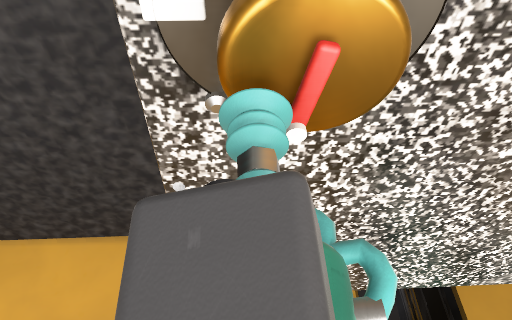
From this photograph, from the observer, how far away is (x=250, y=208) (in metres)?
0.064

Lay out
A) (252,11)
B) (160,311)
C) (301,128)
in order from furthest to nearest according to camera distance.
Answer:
(301,128) > (252,11) > (160,311)

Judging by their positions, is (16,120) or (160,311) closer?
(160,311)

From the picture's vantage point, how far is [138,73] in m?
0.204

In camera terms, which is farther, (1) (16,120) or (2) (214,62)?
(1) (16,120)

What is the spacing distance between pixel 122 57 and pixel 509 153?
3.691ft

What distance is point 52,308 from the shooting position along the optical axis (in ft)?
5.907

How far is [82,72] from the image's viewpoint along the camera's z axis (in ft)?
4.033

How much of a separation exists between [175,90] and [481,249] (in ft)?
1.110

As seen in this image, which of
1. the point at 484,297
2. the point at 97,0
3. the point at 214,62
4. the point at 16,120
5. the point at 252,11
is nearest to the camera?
the point at 252,11

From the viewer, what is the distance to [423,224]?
0.344 metres

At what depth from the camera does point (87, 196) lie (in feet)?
5.724

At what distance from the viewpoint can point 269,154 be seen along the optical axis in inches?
4.64

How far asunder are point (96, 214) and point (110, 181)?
287 millimetres

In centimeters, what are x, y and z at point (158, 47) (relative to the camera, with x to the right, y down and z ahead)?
(-4.7, -5.4, 19.2)

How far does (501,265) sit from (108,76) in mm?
1154

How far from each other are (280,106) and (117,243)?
6.732 ft

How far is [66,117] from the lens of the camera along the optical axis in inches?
54.04

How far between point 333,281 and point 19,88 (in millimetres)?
1429

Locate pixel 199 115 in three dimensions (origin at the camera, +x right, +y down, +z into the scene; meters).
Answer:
(-0.032, -0.025, 0.229)

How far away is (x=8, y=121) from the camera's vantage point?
1.374 metres

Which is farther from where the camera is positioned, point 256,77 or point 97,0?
point 97,0

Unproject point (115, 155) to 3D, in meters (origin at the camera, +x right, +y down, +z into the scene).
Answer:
(-0.540, -0.017, 1.541)
